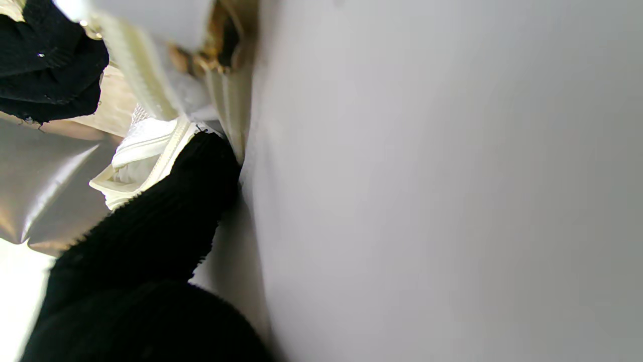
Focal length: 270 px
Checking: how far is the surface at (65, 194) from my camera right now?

441 mm

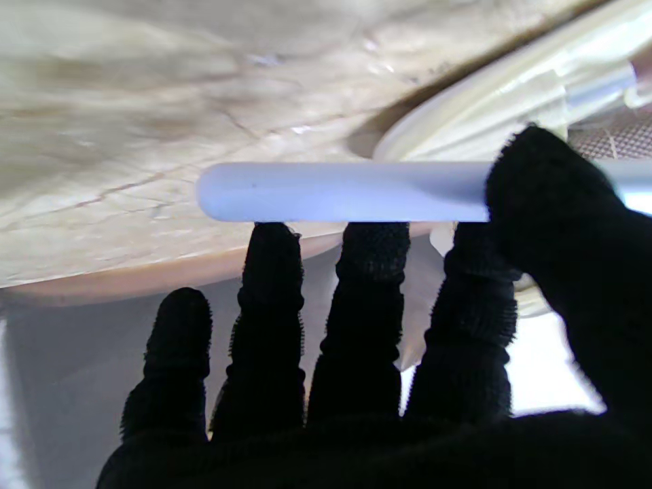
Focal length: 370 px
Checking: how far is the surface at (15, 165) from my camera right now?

137 mm

